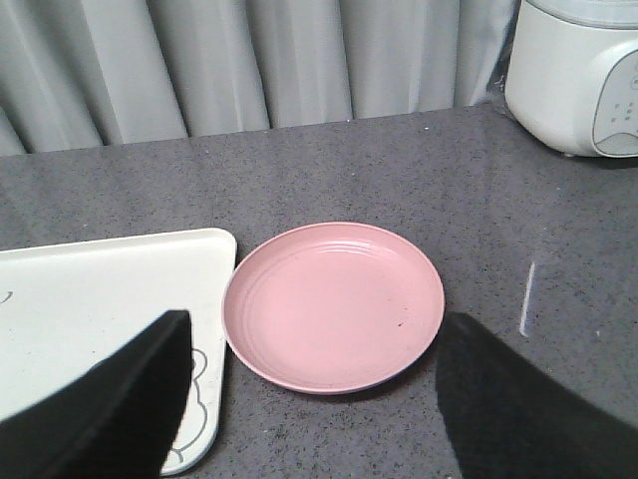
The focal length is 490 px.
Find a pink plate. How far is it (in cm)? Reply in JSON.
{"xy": [333, 306], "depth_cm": 46.0}
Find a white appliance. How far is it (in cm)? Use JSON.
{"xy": [572, 77], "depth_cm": 54.8}
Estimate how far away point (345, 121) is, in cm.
76.4
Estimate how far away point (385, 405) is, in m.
0.383
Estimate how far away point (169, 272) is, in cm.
51.6
